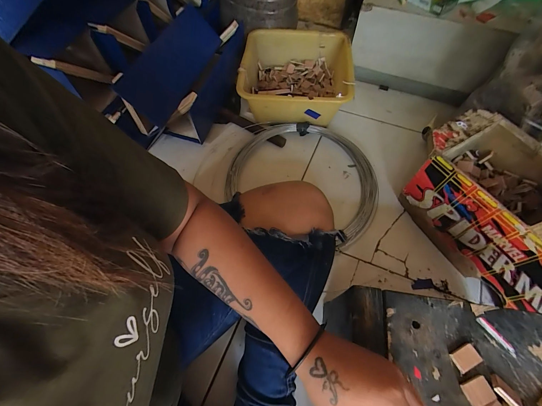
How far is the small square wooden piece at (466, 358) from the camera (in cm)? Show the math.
Edge pixels: (455, 365), (477, 351)
Actual size: about 2.6 cm
Apparent size = sqrt((477 - 455)^2 + (365 - 351)^2) = 26 px
Focal length: about 250 px
Distance from the camera = focal length * actual size / apparent size = 250 * 2.6 / 26 = 25.0 cm
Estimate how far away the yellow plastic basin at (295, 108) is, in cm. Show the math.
Edge pixels: (237, 78), (354, 78)
Actual size: about 31.4 cm
Apparent size = 354 - 237 = 117 px
Distance from the camera = focal length * actual size / apparent size = 250 * 31.4 / 117 = 67.1 cm
